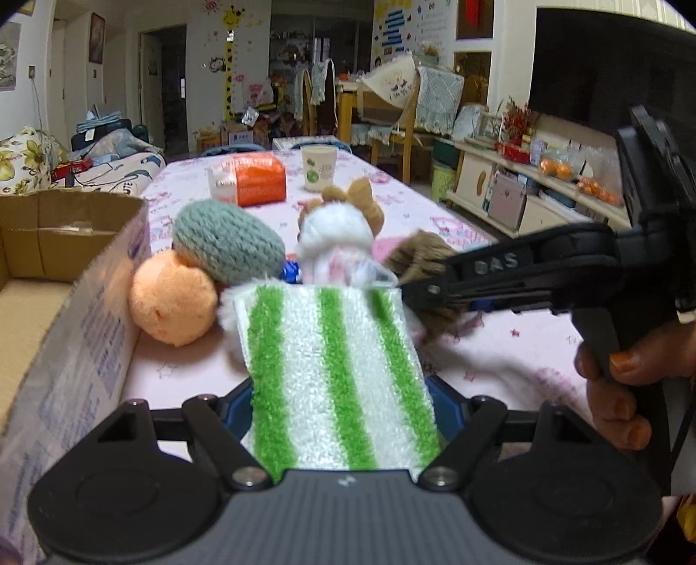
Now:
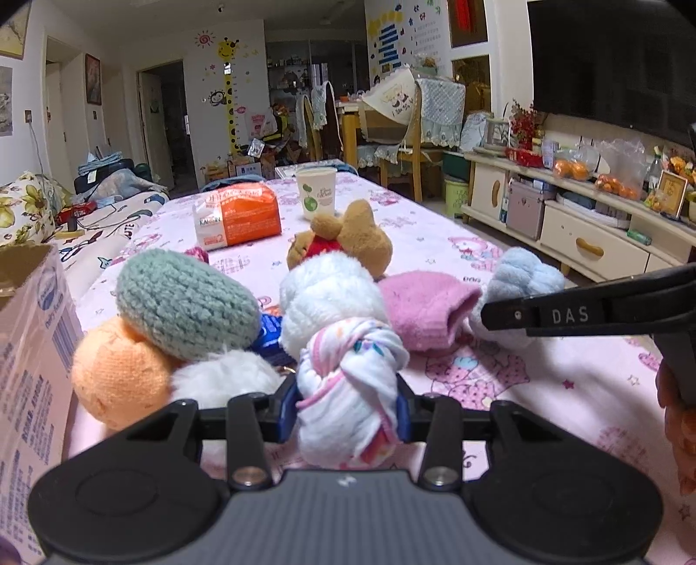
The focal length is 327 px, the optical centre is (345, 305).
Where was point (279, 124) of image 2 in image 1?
[276, 95]
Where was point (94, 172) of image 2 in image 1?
[92, 131]
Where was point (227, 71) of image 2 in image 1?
[230, 38]
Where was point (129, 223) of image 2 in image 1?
[127, 181]
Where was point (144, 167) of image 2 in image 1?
[142, 128]
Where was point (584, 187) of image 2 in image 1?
[566, 187]
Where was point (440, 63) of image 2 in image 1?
[442, 53]
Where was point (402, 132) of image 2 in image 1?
[397, 115]
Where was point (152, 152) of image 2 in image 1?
[146, 114]
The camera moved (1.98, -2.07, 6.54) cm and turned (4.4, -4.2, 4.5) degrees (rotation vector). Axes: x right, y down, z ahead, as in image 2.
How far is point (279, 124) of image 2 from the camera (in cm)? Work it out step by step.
Same point in image 1: (276, 95)
Lens distortion: too large to triangulate
Depth ~ 325.5 cm
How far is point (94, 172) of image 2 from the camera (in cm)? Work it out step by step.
Same point in image 1: (92, 131)
Lens distortion: too large to triangulate
Depth ~ 124.9 cm
